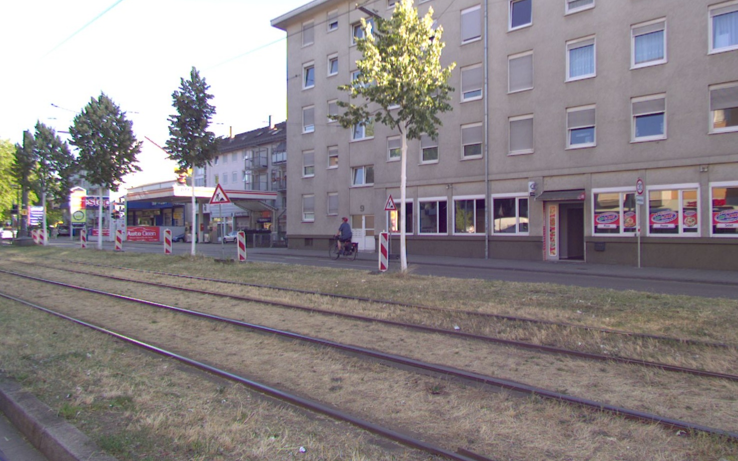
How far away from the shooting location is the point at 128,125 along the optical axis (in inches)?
1101

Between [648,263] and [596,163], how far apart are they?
13.6 feet

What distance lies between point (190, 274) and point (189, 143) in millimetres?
6704

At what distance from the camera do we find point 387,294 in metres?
10.4

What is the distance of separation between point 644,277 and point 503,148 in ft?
28.7

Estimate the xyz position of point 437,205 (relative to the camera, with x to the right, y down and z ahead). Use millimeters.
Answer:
(3393, -1226, 24527)

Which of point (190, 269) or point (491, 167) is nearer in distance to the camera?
point (190, 269)

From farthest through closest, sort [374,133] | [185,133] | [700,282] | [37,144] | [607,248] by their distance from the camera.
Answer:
[37,144], [374,133], [185,133], [607,248], [700,282]

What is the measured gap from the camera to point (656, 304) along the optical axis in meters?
8.10

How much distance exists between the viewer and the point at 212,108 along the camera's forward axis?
19.9 metres

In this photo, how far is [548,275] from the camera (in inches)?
659

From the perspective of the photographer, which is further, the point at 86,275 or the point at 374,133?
the point at 374,133

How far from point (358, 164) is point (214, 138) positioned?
9.20 m

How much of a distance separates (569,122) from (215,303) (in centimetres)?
1609

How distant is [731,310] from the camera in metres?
7.40

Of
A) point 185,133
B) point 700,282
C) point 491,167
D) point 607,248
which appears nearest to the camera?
point 700,282

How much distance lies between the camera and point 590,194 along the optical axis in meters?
19.4

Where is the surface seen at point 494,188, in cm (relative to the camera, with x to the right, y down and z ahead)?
(570, -185, 2230)

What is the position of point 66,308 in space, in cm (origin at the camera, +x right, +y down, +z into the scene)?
(-534, 134, 916)

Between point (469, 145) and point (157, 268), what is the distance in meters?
14.3

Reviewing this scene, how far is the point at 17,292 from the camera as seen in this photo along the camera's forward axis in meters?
11.7

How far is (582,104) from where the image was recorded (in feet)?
64.2

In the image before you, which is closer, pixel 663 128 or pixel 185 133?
pixel 663 128
